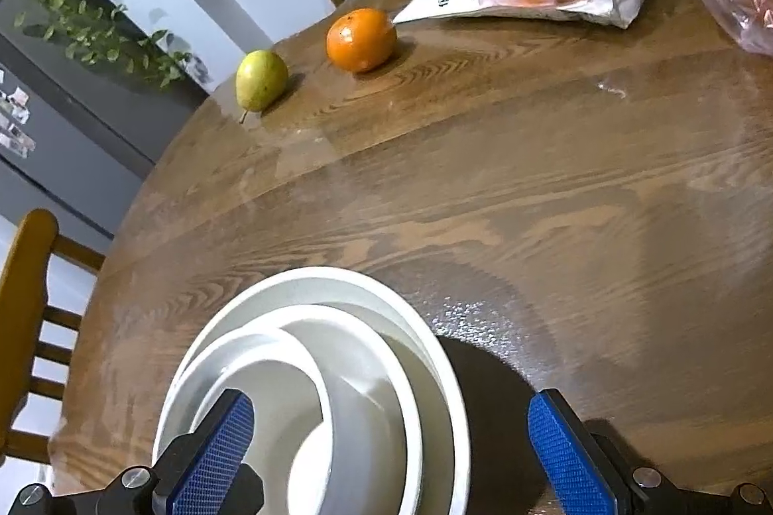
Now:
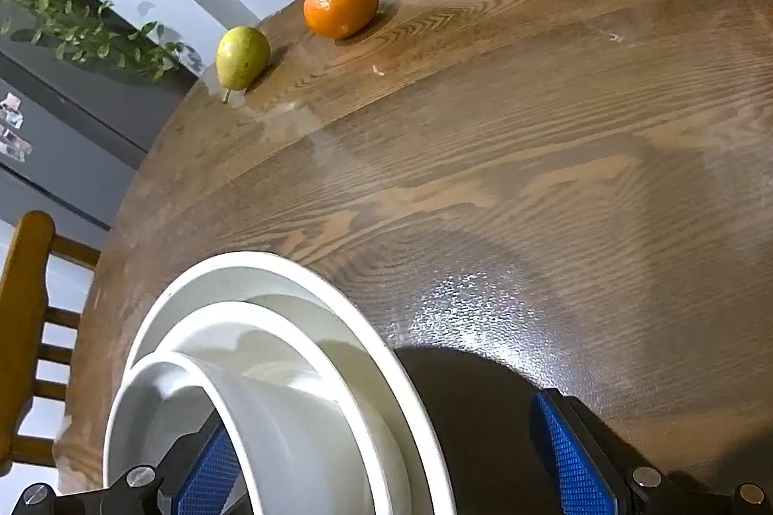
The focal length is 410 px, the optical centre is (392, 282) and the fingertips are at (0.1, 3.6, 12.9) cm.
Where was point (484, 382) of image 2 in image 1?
[486, 394]
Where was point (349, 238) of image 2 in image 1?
[367, 265]
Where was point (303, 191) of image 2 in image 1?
[323, 218]
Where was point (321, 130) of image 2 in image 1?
[340, 162]
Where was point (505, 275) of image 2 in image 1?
[506, 304]
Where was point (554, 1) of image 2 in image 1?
[561, 56]
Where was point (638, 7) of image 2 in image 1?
[635, 67]
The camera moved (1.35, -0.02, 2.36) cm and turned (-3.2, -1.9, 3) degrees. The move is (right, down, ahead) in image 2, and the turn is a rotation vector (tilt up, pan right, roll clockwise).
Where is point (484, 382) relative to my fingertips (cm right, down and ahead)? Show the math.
In image 1: (486, 394)
Lens distortion: too large to triangulate
Estimated depth ≈ 13.2 cm
Right of the camera ≈ 3.1 cm
Down from the camera ≈ 3.3 cm
Offset = (right, down, depth) − fingertips = (3.1, 3.3, 13.2) − (0.1, 3.6, 12.9) = (3.0, -0.3, 0.3) cm
Between the fingers? maybe
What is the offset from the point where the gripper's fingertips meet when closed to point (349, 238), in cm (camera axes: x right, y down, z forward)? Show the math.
In image 1: (367, 265)
Lens distortion: small
Corrected for the turn = (367, 265) rotated by (3.2, 1.9, -3) degrees = (379, 243)
Disparity in x = 379 − 349 = 30 px
Pixels from centre = 379 − 392 = -13 px
Depth = (focal length × move right − pixels from centre × move ahead) ÷ disparity = (410 × 1.35 − (-13) × 2.36) ÷ 30 = (553.5 − (-30.68)) ÷ 30 = 584.18 ÷ 30 = 19.5 cm
Right of the camera = (x − centre x) × depth ÷ focal length = (349 − 392) × 19.5 ÷ 410 = -2.0 cm
Down from the camera = (y − centre y) × depth ÷ focal length = (238 − 282) × 19.5 ÷ 410 = -2.1 cm
Offset = (right, down, depth) − fingertips = (-2.0, -2.1, 19.5) − (0.1, 3.6, 12.9) = (-2.1, -5.7, 6.6) cm
Between the fingers? no
